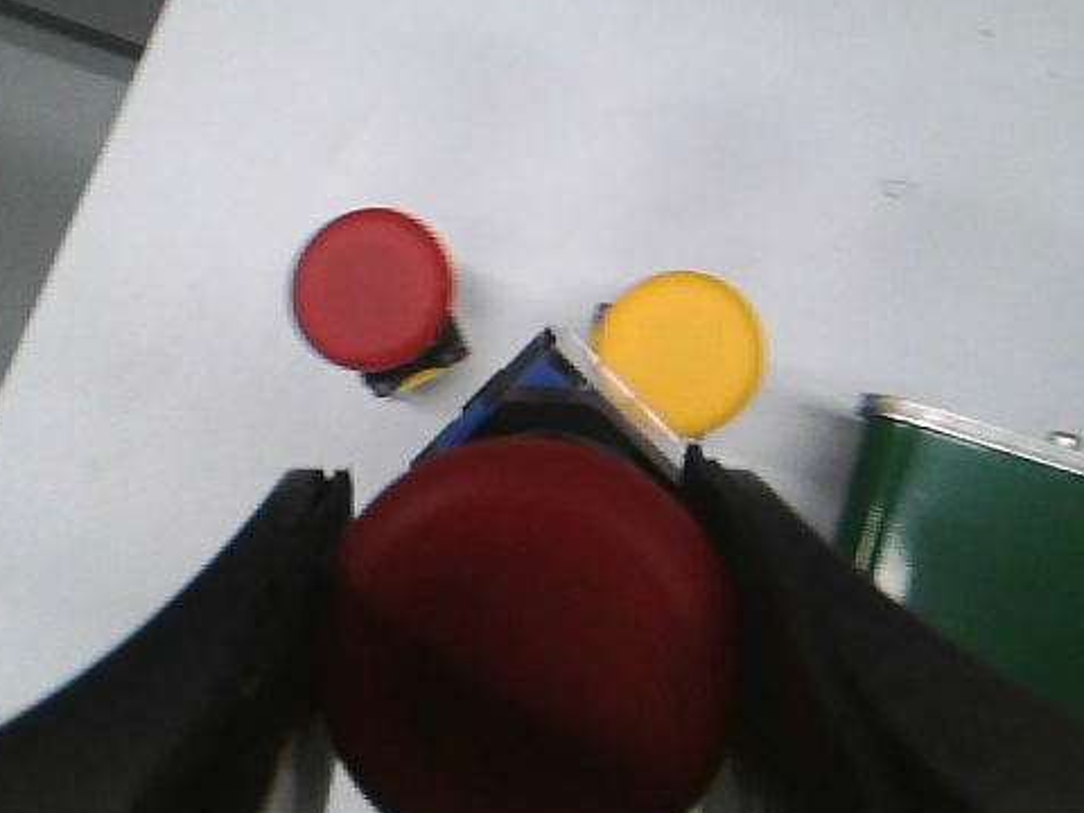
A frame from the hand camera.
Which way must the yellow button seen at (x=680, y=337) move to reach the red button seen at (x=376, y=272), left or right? Left
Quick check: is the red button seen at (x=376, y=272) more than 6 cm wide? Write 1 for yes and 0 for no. 0
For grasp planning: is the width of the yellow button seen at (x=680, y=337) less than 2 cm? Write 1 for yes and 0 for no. 0
